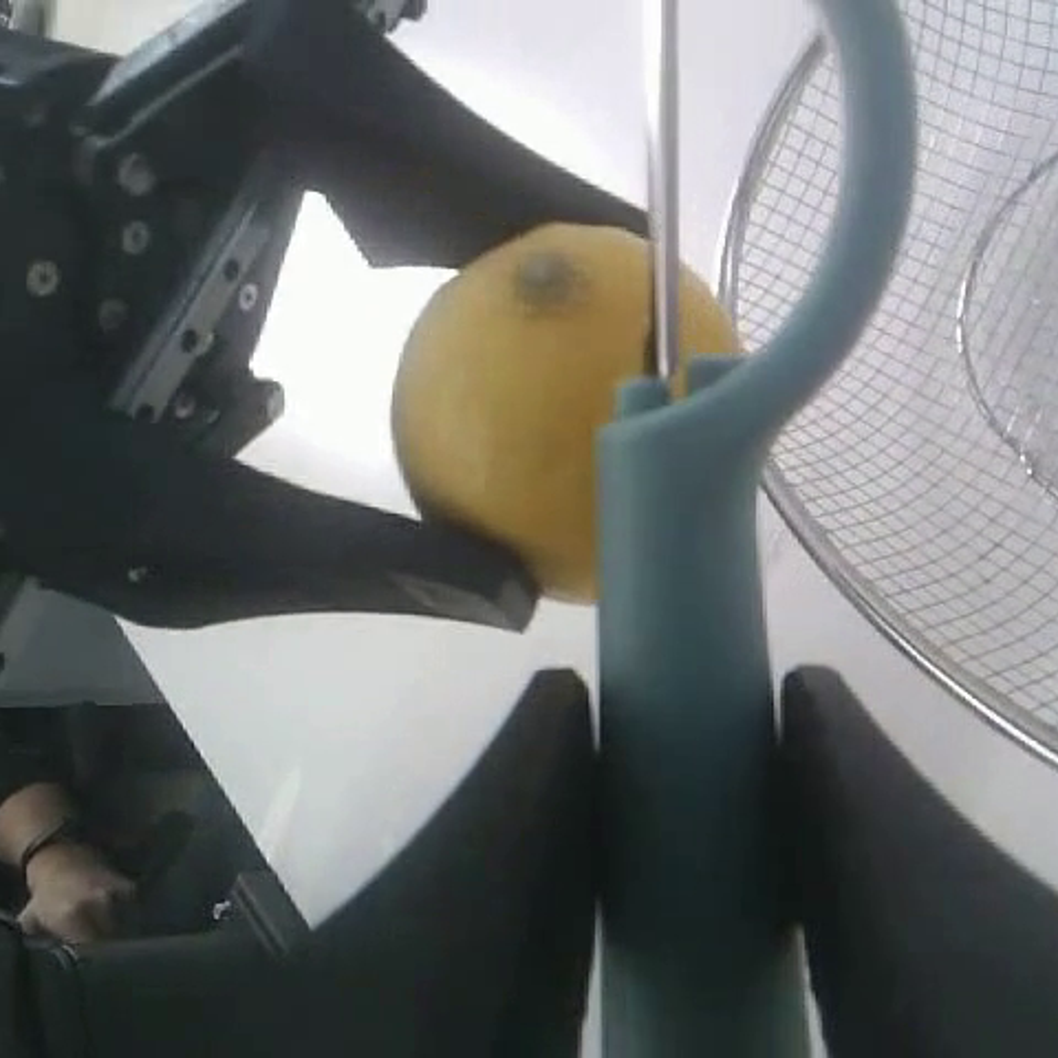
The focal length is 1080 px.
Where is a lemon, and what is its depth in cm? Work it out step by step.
Location: (516, 358)
Edges: (485, 537), (549, 226)
Apparent span = sqrt((549 - 485)**2 + (537 - 226)**2) = 318 px
Physical span ~ 4.6 cm
Depth = focal length * physical span / apparent span = 1080 * 4.6 / 318 = 15.6 cm
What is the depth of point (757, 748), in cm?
10.2
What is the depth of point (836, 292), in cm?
10.7
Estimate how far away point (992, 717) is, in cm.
23.6
